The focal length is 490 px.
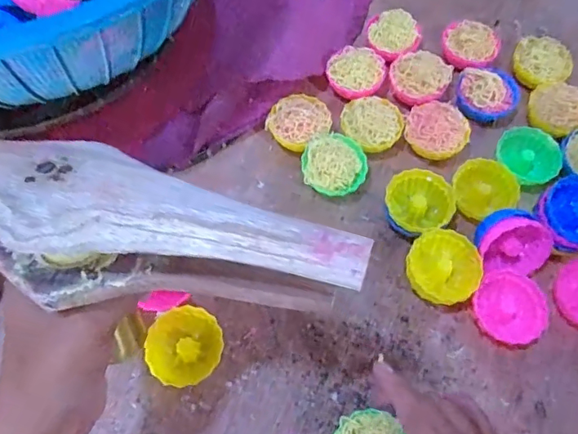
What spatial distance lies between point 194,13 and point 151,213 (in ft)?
1.190

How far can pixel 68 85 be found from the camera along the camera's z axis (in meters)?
0.409

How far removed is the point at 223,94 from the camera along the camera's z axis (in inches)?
19.02

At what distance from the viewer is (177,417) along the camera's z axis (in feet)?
1.290

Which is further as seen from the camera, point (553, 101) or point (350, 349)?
point (553, 101)

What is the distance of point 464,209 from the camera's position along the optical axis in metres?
0.470

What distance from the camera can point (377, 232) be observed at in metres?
0.461

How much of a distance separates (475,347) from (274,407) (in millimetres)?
177

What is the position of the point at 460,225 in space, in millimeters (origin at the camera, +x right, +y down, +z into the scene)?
(166, 9, 472)

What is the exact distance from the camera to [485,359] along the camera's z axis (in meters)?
0.414

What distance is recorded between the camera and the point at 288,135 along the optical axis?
47.7 centimetres

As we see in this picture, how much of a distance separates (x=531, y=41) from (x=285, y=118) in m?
0.276

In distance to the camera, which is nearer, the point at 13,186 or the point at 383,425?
the point at 13,186

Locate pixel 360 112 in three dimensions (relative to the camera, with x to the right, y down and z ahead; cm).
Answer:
(7.0, -10.2, 47.7)

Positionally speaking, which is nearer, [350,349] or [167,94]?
[350,349]

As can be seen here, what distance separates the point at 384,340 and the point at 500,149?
221 millimetres

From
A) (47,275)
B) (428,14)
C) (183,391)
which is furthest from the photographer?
(428,14)

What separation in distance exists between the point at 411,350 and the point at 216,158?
0.843 ft

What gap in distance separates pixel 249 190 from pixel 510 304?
259mm

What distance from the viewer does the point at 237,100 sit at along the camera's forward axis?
48.9 centimetres

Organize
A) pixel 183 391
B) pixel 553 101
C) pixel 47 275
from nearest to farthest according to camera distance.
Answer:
1. pixel 47 275
2. pixel 183 391
3. pixel 553 101

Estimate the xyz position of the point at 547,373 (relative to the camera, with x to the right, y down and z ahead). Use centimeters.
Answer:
(21.9, 13.3, 41.0)

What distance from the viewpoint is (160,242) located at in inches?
8.37
